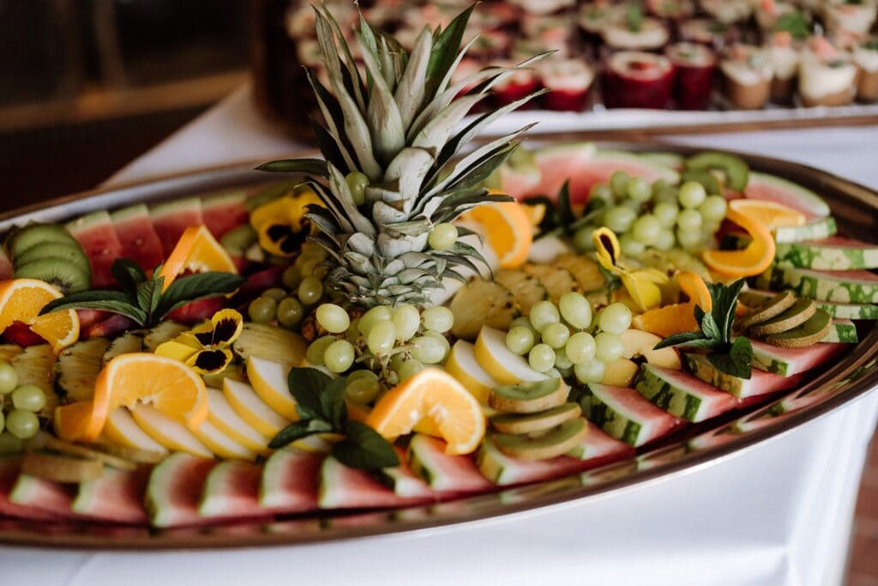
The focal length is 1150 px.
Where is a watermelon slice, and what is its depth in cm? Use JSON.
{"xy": [682, 394], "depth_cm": 68.9}
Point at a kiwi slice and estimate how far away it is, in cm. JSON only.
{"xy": [543, 441], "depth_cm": 65.7}
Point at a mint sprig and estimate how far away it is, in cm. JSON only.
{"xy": [333, 419], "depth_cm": 66.8}
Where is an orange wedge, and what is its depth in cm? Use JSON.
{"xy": [135, 389], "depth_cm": 67.8}
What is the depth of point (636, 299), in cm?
77.1
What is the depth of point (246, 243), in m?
0.86
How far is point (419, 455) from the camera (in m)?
0.66
